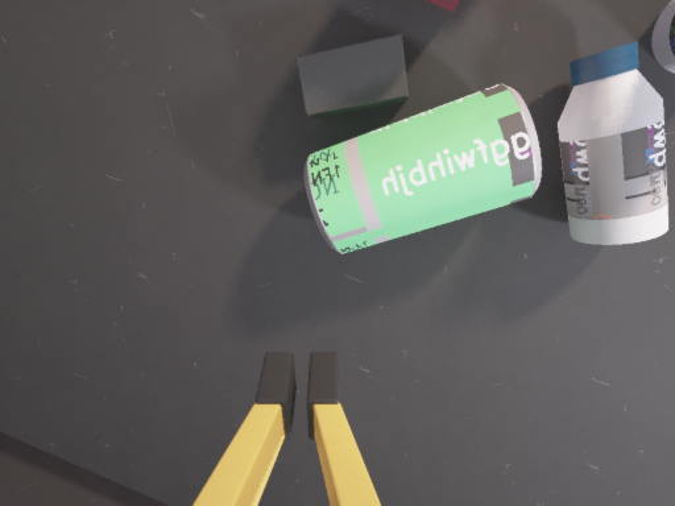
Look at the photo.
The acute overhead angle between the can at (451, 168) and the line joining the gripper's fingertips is 20 degrees.
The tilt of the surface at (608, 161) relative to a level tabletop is 28 degrees.
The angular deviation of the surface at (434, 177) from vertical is 90 degrees.
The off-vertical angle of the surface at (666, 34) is 1 degree.
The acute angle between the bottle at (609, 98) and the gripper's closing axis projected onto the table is 74 degrees.
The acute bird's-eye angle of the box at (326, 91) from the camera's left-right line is 10 degrees.
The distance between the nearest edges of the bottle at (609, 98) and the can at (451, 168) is 2 centimetres.
